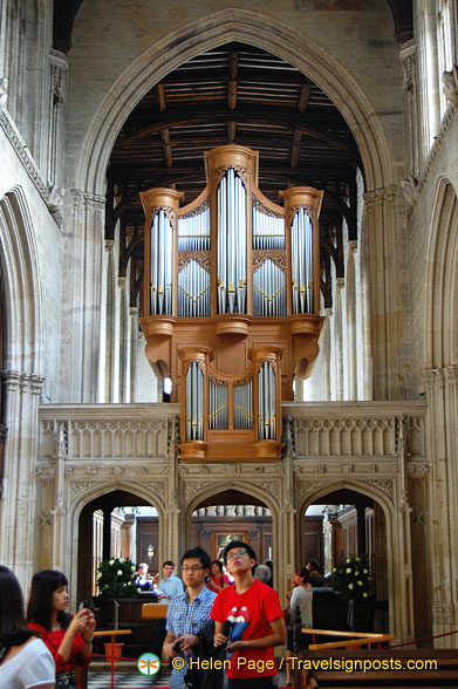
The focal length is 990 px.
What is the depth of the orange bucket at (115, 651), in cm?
1346.1
